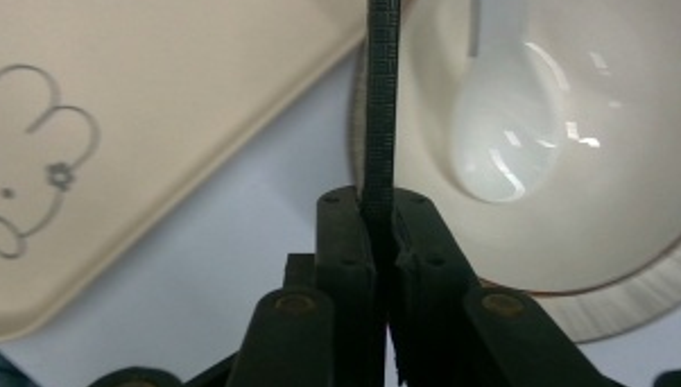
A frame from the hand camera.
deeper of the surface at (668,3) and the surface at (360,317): The surface at (668,3).
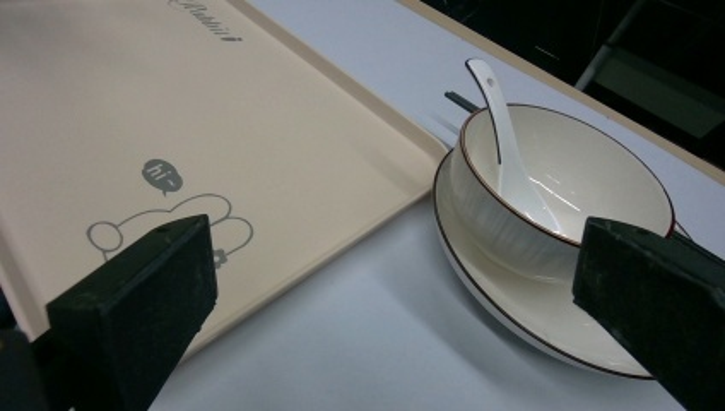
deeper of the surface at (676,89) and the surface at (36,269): The surface at (676,89).
